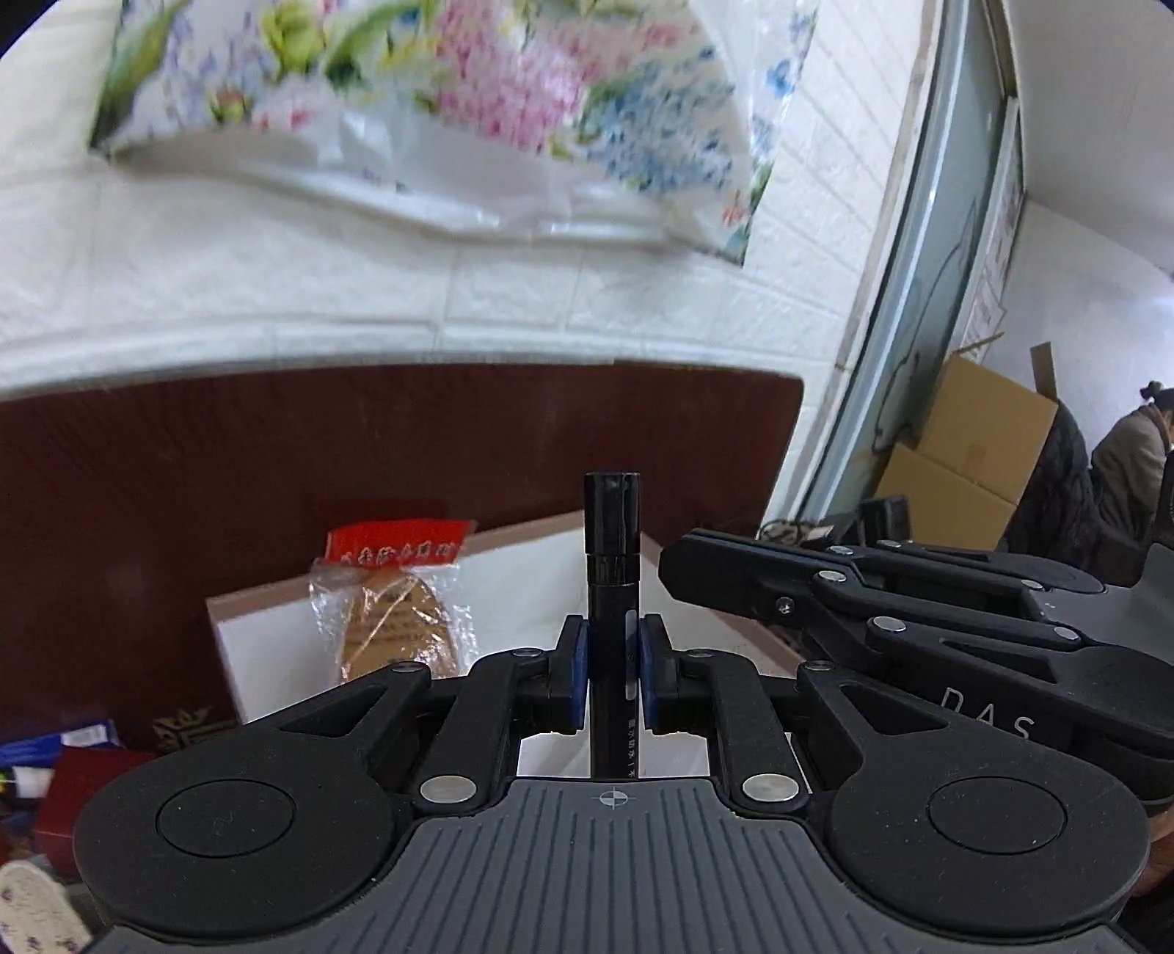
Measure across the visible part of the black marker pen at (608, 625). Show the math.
True span ≈ 1.1 cm
Edges: (588, 625), (637, 625)
Apparent span = 637 - 588 = 49 px
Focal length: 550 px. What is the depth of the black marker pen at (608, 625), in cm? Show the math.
Depth = focal length × true span / apparent span = 550 × 1.1 / 49 = 12.3 cm
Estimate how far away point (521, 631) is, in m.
0.43
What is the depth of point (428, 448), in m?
0.30
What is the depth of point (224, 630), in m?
0.23
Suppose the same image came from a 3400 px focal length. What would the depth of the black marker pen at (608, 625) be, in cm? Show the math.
Depth = focal length × true span / apparent span = 3400 × 1.1 / 49 = 76.3 cm
